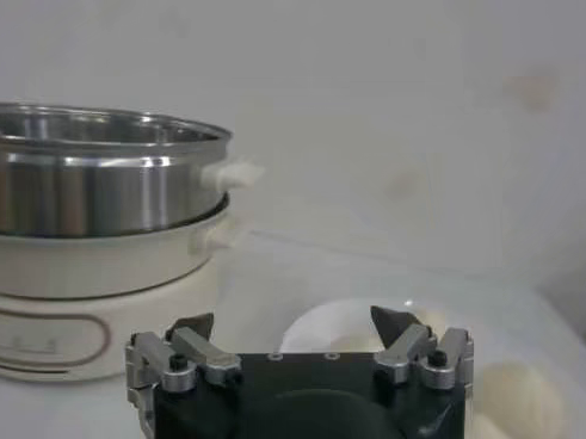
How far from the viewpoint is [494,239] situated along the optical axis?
664mm

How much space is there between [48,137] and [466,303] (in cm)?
64.9

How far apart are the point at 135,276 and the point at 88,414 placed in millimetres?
125

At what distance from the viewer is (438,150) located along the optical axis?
63.9 centimetres

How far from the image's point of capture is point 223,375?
0.468ft

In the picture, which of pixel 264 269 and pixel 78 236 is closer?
pixel 78 236

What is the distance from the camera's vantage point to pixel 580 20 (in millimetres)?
558

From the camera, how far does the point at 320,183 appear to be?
69.0cm

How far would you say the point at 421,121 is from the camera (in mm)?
631

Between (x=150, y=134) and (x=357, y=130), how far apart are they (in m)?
0.33

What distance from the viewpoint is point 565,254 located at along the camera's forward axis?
0.65 m

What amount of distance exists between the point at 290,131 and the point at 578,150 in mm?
442

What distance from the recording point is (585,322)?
677 mm

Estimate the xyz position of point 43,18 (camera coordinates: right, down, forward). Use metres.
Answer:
(-0.494, -0.398, 0.757)

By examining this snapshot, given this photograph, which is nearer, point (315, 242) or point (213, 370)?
point (213, 370)

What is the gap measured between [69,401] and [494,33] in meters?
0.69

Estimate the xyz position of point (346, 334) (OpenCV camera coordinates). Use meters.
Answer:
(0.066, 0.143, 0.489)

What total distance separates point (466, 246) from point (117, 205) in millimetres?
575

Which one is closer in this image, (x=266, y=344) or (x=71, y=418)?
(x=71, y=418)

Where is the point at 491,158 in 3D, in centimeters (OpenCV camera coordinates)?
(31.0, -9.6, 62.9)

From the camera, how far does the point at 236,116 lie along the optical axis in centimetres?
70.7

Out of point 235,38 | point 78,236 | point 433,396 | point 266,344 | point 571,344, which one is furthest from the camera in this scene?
point 235,38

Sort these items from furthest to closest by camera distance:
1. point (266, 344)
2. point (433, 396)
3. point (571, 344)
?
1. point (571, 344)
2. point (266, 344)
3. point (433, 396)
